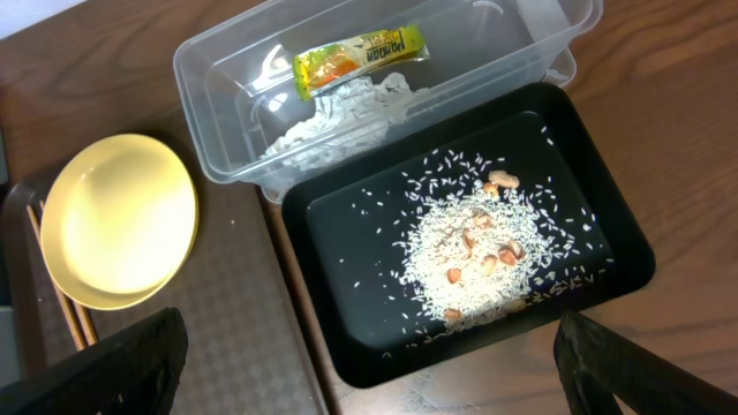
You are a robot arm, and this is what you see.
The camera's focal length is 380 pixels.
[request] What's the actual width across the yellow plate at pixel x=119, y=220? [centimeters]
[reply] I'd put it at 18.5 cm.
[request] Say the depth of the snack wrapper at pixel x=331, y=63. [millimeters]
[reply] 366 mm or so.
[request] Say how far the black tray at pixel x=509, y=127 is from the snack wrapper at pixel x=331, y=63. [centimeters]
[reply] I'd say 18.3 cm.
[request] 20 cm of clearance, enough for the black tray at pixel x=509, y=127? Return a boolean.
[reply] false
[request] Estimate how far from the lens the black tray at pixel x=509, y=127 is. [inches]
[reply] It's about 14.1 in away.
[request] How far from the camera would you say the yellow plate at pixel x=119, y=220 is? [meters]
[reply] Roughly 0.412 m.
